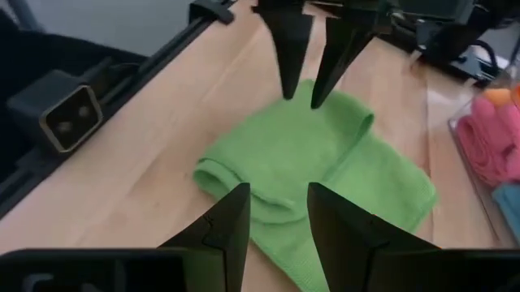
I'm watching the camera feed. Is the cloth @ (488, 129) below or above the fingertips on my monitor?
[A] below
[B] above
B
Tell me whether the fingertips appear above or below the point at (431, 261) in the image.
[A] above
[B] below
A
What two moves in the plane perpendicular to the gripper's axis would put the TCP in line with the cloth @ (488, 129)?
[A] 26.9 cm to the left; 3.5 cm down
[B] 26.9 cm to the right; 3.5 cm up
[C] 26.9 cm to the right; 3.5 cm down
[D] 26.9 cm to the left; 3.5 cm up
C
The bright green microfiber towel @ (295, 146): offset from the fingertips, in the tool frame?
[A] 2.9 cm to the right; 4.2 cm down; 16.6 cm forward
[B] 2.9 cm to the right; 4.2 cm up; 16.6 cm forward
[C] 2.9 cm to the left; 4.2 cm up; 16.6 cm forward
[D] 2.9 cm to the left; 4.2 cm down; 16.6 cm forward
A
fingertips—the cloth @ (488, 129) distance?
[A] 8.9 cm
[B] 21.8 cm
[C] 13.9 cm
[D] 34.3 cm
D
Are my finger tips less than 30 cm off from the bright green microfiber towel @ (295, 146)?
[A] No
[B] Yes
B
